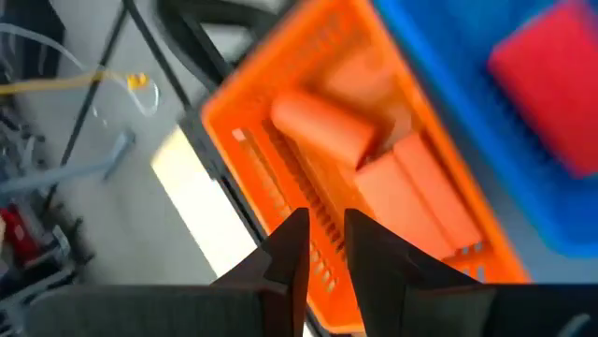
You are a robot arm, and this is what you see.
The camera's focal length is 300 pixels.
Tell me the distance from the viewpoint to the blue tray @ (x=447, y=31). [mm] about 137 mm
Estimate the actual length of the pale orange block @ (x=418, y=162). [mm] about 57 mm
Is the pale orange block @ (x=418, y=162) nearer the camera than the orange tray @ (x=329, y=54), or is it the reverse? the pale orange block
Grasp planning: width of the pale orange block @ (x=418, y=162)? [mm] about 14 mm
